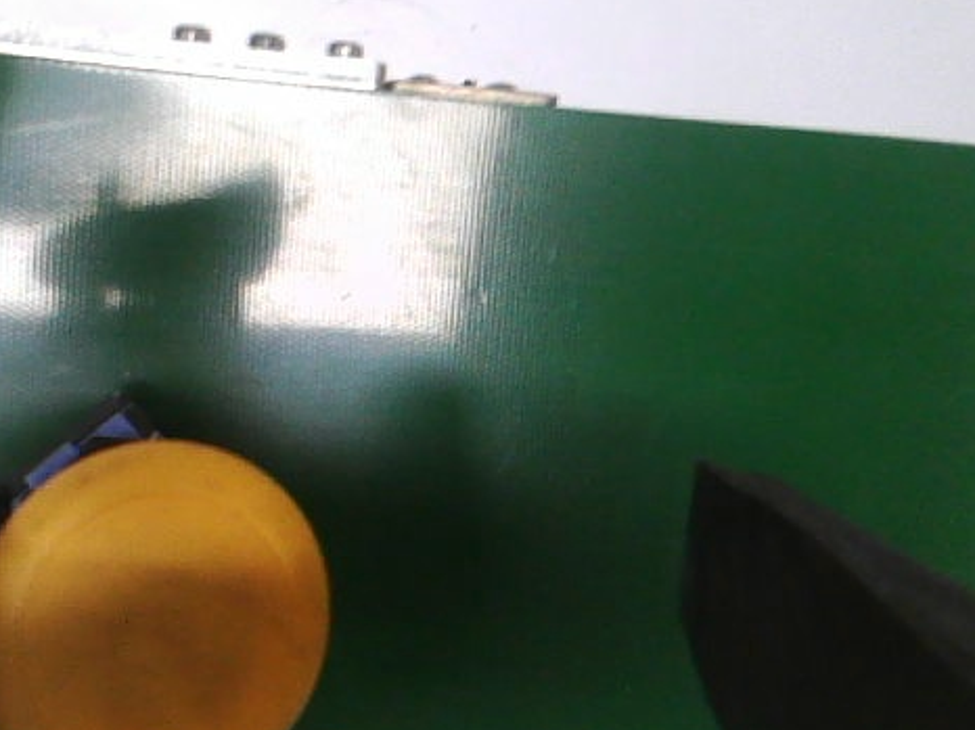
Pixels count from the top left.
- what's the side-to-side gap from the fingers to the yellow button seen at <149, 618>
Give it in millimeters. A rough figure will do.
- 19 mm to the left
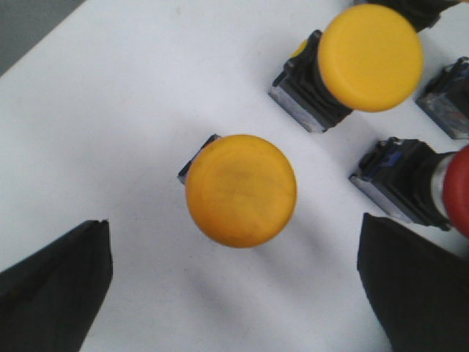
- what's the side-to-side gap from the fingers to the yellow button seen at <239, 181>
Give it in millimeters. A rough figure will do.
- 2 mm to the right
